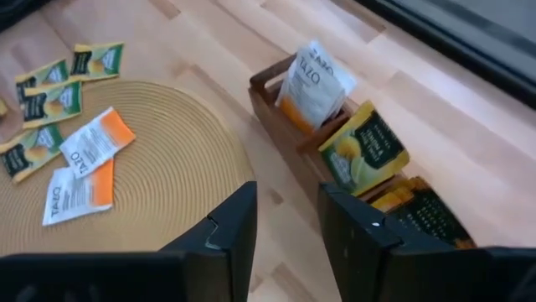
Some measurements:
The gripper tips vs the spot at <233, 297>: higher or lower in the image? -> Higher.
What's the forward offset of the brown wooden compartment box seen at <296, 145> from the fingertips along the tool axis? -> 17.3 centimetres.
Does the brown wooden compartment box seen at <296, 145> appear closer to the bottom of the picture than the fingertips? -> No.
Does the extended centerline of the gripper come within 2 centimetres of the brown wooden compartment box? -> No.
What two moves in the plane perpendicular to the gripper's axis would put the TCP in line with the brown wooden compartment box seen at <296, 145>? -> Right 2.1 centimetres / down 4.1 centimetres.
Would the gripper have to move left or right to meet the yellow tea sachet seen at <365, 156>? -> Right.
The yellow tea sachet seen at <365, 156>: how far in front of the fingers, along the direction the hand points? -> 13.9 centimetres.
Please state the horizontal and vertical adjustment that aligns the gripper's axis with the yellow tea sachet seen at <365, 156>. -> Right 8.1 centimetres / down 3.9 centimetres.
